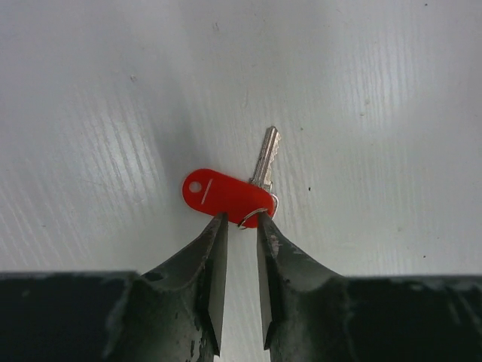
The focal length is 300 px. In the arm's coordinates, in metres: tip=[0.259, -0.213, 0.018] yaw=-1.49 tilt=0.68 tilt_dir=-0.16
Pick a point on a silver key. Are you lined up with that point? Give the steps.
Silver key: pixel (261, 177)
Spot straight below the gripper: (239, 215)
Offset right in the picture ≈ 0.012 m
Offset up in the picture ≈ 0.019 m
Picture right, in the arm's axes = (cos(yaw), sin(yaw)) = (cos(-1.49), sin(-1.49)) = (0.081, -0.997)
Picture up, in the arm's axes = (-sin(yaw), cos(yaw)) = (0.997, 0.081)
Move = offset right × picture right + offset up × picture up = 0.012 × (0.081, -0.997) + 0.019 × (0.997, 0.081) = (0.020, -0.010) m
Target = tip + move = (0.259, -0.213) + (0.020, -0.010) = (0.279, -0.223) m
Distance to move = √(0.020² + (-0.010)²) = 0.022 m
Lined up (within 0.02 m)? 0.022 ≥ 0.02, so no
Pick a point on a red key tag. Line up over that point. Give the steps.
Red key tag: pixel (213, 192)
Spot straight below the gripper: (239, 215)
Offset right in the picture ≈ -0.013 m
Offset up in the picture ≈ 0.013 m
Picture right, in the arm's axes = (cos(yaw), sin(yaw)) = (cos(-1.49), sin(-1.49)) = (0.081, -0.997)
Picture up, in the arm's axes = (-sin(yaw), cos(yaw)) = (0.997, 0.081)
Move = offset right × picture right + offset up × picture up = -0.013 × (0.081, -0.997) + 0.013 × (0.997, 0.081) = (0.012, 0.014) m
Target = tip + move = (0.259, -0.213) + (0.012, 0.014) = (0.271, -0.199) m
Distance to move = √(0.012² + 0.014²) = 0.018 m
Lined up before the move (within 0.02 m)? 0.018 < 0.02, so yes
